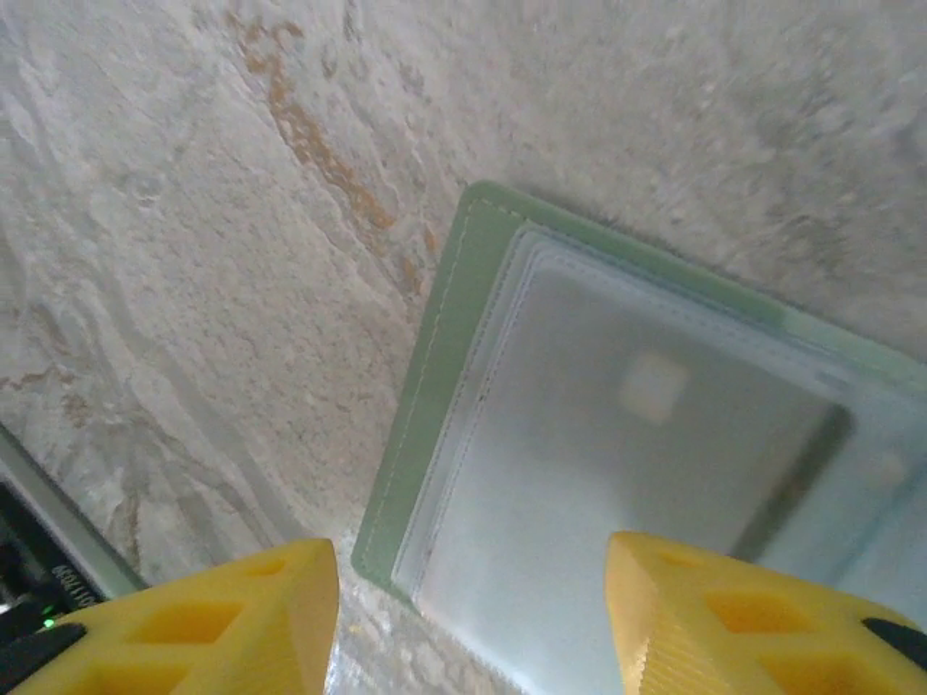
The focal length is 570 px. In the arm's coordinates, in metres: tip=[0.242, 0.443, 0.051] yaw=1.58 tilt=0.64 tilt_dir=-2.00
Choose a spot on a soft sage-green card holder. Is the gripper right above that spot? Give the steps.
Soft sage-green card holder: at (603, 387)
Going straight down, the gripper lands at: (540, 503)
Offset right in the picture ≈ 0.012 m
Offset up in the picture ≈ 0.026 m
Picture right, in the arm's axes = (cos(yaw), sin(yaw)) = (cos(1.58), sin(1.58)) = (-0.009, 1.000)
Picture up, in the arm's axes = (-sin(yaw), cos(yaw)) = (-1.000, -0.009)
Move = offset right × picture right + offset up × picture up = 0.012 × (-0.009, 1.000) + 0.026 × (-1.000, -0.009) = (-0.026, 0.012) m
Target = tip + move = (0.242, 0.443) + (-0.026, 0.012) = (0.216, 0.455) m
Distance to move = √((-0.026)² + 0.012²) = 0.029 m
Lined up (within 0.02 m)? 0.029 ≥ 0.02, so no
